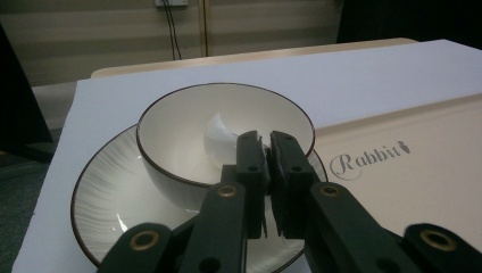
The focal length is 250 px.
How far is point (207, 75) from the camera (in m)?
0.392
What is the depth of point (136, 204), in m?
0.190
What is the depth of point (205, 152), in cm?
20.6
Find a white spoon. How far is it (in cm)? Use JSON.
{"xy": [219, 138], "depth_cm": 20.0}
